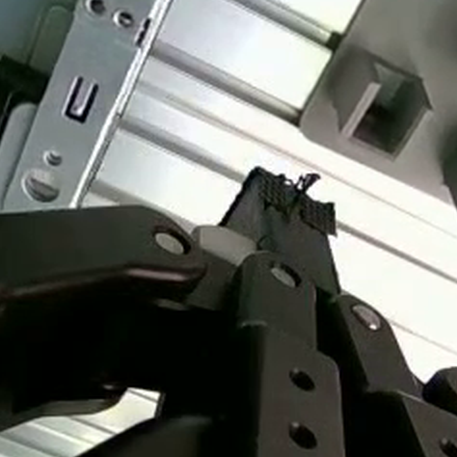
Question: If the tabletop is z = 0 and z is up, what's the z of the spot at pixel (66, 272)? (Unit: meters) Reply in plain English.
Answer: It's 0.265 m up.

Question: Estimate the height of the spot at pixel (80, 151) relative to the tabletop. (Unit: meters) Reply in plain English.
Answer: Its height is 0.171 m.

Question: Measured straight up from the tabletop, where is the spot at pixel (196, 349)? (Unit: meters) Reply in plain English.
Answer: Its height is 0.256 m.

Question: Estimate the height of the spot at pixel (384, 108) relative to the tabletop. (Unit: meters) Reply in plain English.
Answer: It's 0.017 m up.

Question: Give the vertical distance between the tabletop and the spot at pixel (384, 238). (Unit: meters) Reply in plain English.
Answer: It's 0.000 m up.

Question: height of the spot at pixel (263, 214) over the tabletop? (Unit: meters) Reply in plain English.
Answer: Its height is 0.213 m.

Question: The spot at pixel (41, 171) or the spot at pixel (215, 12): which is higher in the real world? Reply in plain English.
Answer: It's the spot at pixel (41, 171).

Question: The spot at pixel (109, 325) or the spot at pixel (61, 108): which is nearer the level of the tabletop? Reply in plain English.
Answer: It's the spot at pixel (61, 108).

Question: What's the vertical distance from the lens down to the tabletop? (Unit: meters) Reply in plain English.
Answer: It's 0.345 m up.

